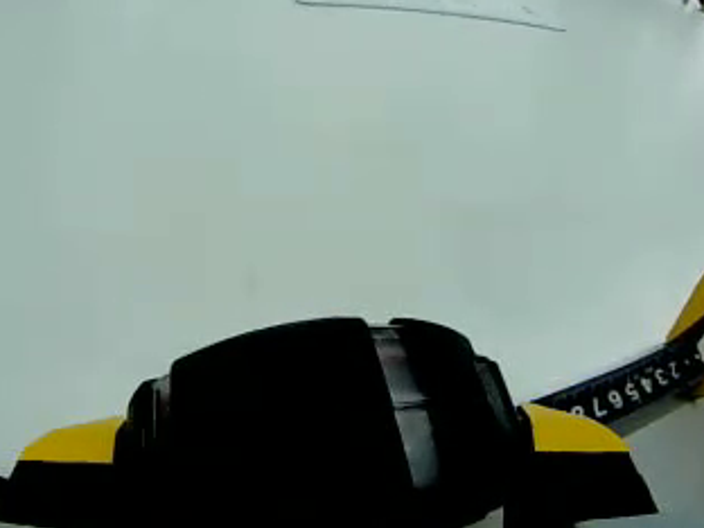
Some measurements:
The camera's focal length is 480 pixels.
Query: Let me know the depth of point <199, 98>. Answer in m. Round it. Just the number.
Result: 0.25
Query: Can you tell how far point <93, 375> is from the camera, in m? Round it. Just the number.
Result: 0.15
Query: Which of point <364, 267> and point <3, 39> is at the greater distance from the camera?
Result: point <3, 39>
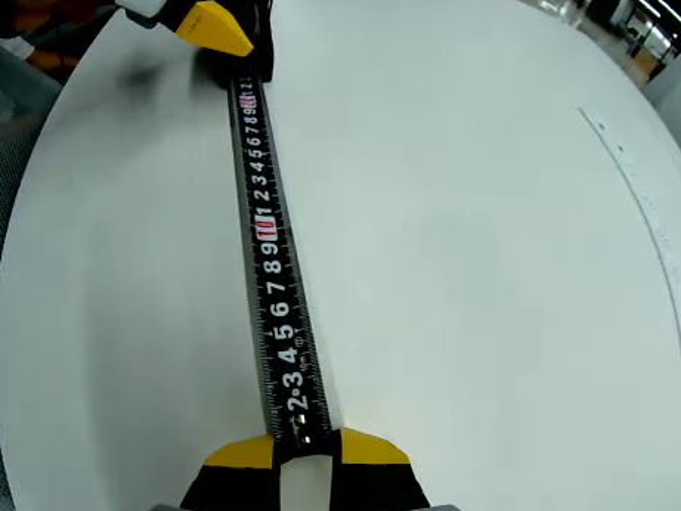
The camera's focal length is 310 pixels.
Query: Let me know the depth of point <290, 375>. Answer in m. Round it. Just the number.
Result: 0.11
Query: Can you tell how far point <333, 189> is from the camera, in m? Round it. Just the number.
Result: 0.17
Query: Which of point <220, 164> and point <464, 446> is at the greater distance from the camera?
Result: point <220, 164>
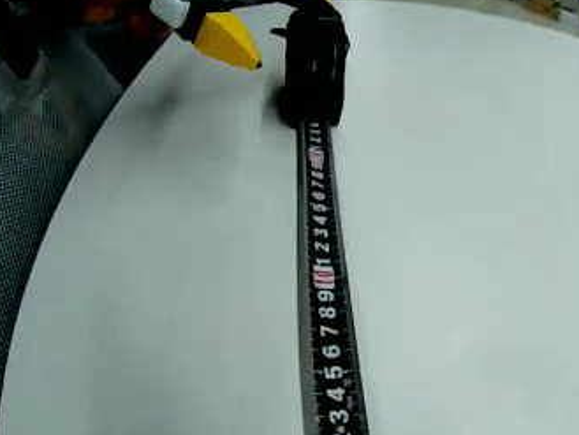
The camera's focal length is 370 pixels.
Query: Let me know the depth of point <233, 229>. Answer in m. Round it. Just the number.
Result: 0.22
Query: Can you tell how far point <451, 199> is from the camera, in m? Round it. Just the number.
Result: 0.22
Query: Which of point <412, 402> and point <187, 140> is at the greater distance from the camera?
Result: point <187, 140>
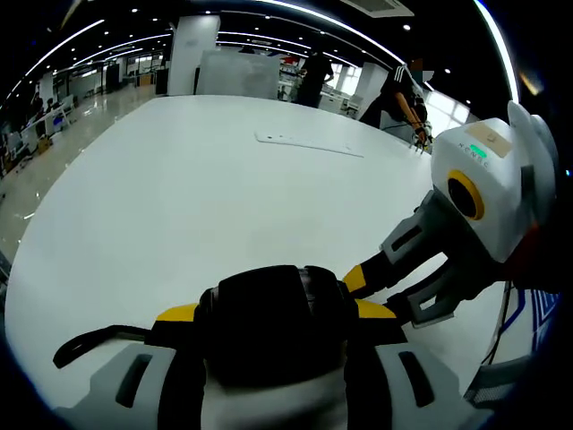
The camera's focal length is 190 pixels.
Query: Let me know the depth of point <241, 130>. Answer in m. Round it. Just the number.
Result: 0.42
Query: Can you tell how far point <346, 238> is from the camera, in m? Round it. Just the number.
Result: 0.23
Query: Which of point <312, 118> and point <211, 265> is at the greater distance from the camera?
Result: point <312, 118>
